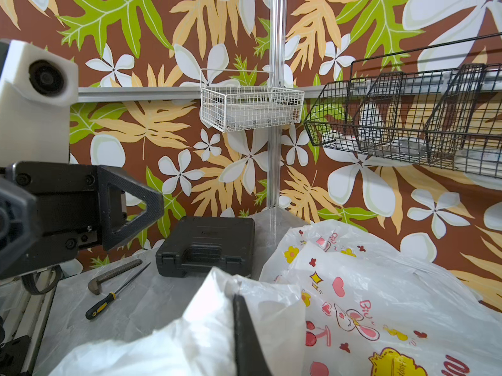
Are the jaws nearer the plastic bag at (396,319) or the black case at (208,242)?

plastic bag

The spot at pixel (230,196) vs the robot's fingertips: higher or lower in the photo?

higher

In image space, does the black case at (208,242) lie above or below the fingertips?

above

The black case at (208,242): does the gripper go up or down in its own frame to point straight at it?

down

